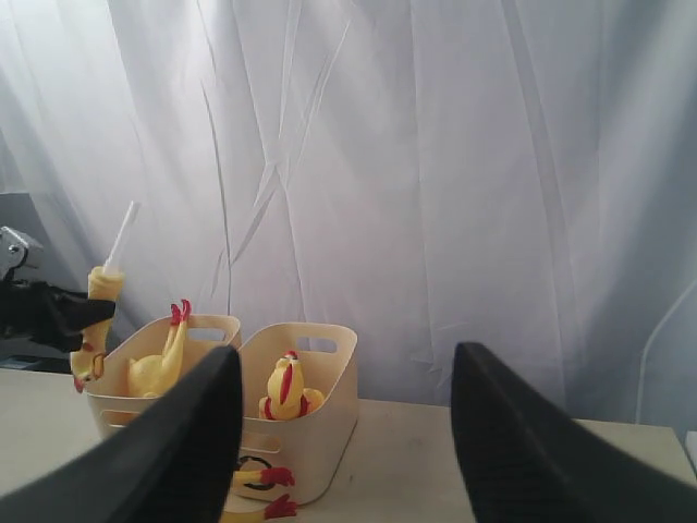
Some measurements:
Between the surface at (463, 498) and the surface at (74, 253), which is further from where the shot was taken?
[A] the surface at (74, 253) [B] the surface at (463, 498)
A
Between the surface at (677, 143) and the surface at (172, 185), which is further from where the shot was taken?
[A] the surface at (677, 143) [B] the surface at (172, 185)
B
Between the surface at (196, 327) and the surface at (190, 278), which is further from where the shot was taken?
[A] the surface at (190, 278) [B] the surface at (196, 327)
A
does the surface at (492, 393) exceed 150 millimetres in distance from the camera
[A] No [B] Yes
A
